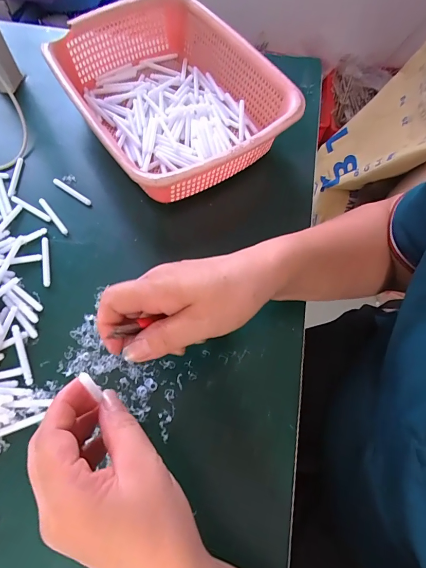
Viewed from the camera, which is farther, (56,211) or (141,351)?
(56,211)

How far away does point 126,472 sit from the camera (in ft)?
0.65

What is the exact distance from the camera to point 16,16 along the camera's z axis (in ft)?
3.50

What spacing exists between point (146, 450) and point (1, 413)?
0.558 feet

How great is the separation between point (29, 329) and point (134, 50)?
0.41 metres

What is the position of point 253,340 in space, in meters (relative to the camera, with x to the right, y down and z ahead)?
(0.039, 0.055, 0.339)

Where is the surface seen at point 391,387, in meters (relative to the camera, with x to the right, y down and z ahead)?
(0.142, 0.082, 0.279)

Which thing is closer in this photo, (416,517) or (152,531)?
(152,531)

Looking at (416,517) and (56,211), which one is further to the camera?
(56,211)

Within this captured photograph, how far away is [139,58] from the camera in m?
0.46

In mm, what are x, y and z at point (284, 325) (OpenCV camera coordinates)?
(72, 41, 346)

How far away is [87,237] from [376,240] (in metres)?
0.30

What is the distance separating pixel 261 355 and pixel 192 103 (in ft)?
1.11

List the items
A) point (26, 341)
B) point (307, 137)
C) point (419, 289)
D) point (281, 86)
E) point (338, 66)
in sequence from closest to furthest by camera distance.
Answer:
point (419, 289), point (26, 341), point (281, 86), point (307, 137), point (338, 66)

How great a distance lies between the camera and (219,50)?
423mm

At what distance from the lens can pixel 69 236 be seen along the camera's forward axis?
374 millimetres

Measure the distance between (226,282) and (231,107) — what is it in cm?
31.0

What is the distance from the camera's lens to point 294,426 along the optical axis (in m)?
0.31

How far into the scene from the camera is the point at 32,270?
0.35 metres

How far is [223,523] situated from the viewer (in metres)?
0.28

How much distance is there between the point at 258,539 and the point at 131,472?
0.14 meters

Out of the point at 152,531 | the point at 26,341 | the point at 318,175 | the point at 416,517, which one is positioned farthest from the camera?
the point at 318,175

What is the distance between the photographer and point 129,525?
0.597ft
